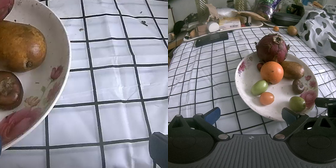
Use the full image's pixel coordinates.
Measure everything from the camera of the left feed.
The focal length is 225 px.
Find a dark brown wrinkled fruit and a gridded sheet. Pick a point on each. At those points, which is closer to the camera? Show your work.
Dark brown wrinkled fruit: at (5, 90), depth ≈ 18.9 cm
Gridded sheet: at (109, 56), depth ≈ 23.7 cm
Depths: 18.9 < 23.7
Answer: dark brown wrinkled fruit
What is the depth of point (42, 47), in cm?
20.1
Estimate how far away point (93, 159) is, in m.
0.182
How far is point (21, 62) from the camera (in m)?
0.195
